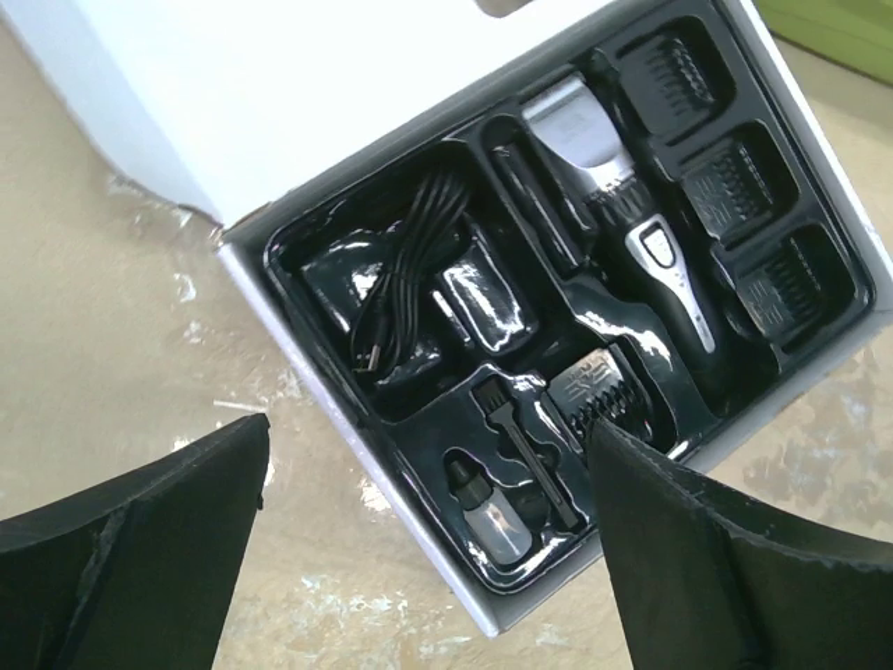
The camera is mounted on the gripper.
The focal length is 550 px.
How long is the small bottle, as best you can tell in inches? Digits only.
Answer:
2.2
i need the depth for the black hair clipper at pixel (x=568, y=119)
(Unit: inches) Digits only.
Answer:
10.4
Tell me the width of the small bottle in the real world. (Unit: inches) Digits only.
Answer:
0.8
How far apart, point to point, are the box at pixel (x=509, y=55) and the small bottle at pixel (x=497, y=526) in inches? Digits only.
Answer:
8.3
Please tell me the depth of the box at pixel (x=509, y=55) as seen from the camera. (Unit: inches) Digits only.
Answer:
9.3
